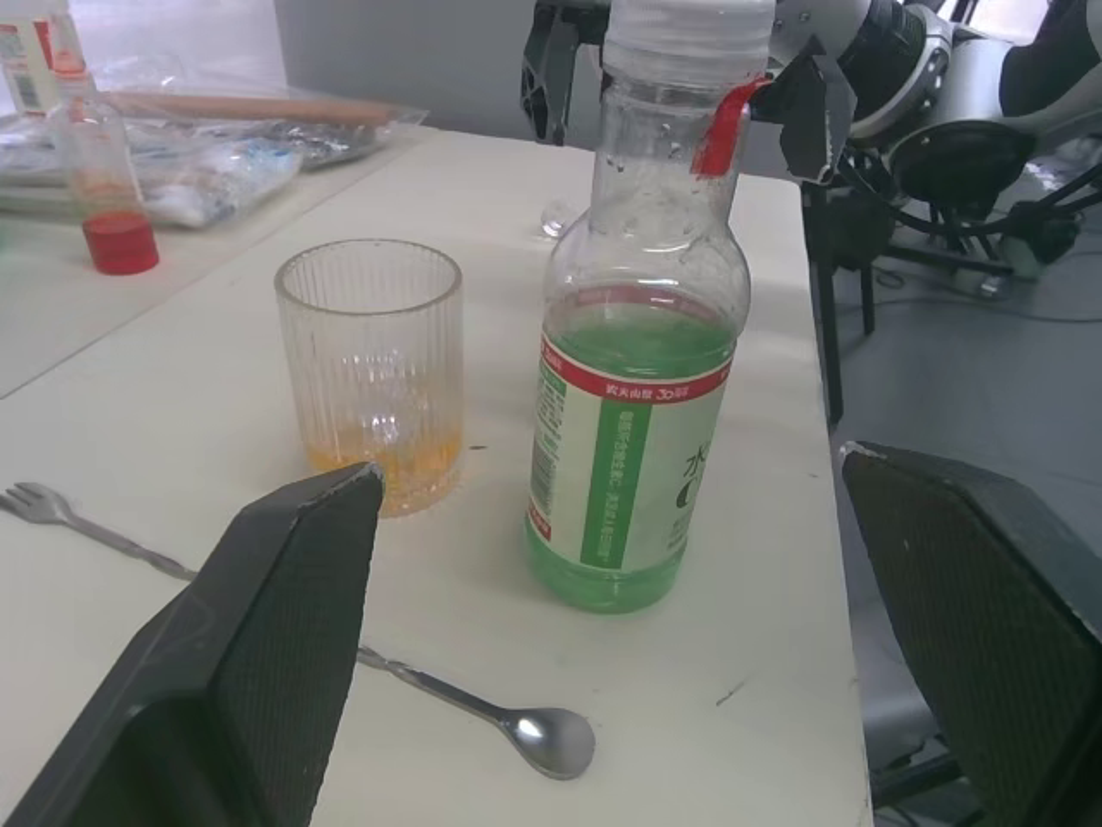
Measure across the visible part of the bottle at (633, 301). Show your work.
Actual size ≈ 6.1 cm
Edges: (545, 294), (748, 311)
Size in pixels = √((748 - 545)² + (311 - 294)²) = 204 px
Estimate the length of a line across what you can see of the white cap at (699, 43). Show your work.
Actual size ≈ 4.0 cm
Edges: (605, 43), (768, 43)
Size in pixels = 768 - 605 = 163 px
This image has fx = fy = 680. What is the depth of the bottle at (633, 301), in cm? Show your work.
Depth = focal length × actual size / size in pixels = 680 × 6.1 / 204 = 20.3 cm
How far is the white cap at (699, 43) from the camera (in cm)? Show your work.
Depth = focal length × actual size / size in pixels = 680 × 4.0 / 163 = 16.7 cm
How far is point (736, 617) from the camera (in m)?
0.246
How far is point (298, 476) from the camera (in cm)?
29.5
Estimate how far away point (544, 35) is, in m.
0.212
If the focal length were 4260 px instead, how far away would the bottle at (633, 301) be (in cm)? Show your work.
Depth = focal length × actual size / size in pixels = 4260 × 6.1 / 204 = 127.4 cm
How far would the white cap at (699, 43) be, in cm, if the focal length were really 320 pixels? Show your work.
Depth = focal length × actual size / size in pixels = 320 × 4.0 / 163 = 7.9 cm
